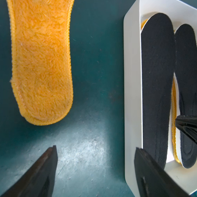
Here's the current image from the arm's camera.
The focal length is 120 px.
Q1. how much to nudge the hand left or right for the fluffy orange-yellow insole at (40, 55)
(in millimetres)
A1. 58 left

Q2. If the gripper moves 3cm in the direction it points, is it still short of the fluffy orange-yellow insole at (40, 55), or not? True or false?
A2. True.

